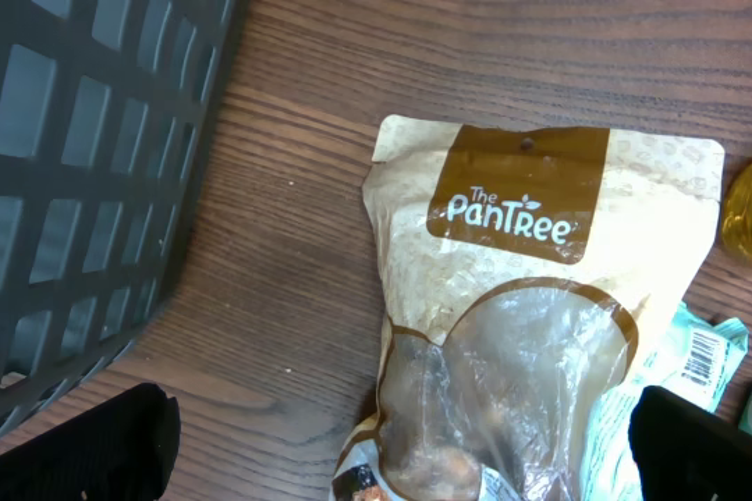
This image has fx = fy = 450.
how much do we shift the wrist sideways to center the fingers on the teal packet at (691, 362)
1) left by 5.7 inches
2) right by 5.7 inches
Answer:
2
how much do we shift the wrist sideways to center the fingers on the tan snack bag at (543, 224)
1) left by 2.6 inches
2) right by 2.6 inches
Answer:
2
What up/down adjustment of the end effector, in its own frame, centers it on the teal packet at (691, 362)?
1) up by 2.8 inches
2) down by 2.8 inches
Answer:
2
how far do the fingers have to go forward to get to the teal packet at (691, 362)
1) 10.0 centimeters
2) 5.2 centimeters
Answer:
1
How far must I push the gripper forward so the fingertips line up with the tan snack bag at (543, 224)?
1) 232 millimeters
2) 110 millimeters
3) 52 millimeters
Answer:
2
